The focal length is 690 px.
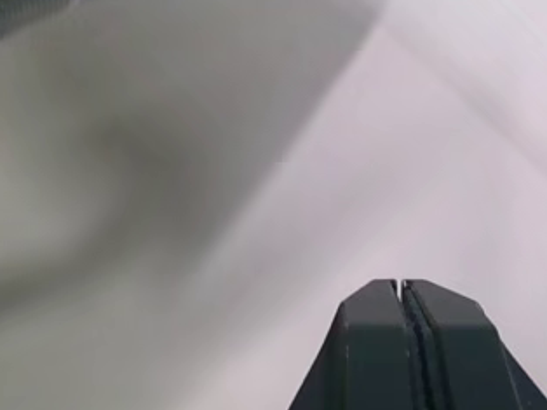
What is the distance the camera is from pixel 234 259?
0.166m

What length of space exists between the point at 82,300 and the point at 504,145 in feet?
0.458

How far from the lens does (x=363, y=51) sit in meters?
0.216

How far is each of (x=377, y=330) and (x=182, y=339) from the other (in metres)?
0.084

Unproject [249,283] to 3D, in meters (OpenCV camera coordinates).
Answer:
(-0.005, 0.019, 0.164)

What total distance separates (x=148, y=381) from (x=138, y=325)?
0.013m

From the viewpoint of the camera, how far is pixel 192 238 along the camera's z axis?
16.5 centimetres

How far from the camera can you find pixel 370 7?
227 millimetres

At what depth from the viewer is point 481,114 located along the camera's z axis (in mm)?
222

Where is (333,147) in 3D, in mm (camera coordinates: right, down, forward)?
(17, -16, 194)

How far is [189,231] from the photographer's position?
0.166m

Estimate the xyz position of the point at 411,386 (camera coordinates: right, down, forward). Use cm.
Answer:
(1.4, 1.8, 6.8)

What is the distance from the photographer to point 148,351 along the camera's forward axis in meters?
0.148

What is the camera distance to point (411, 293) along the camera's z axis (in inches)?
3.48

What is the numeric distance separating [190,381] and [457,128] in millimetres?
119

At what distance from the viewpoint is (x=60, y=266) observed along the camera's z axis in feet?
0.497
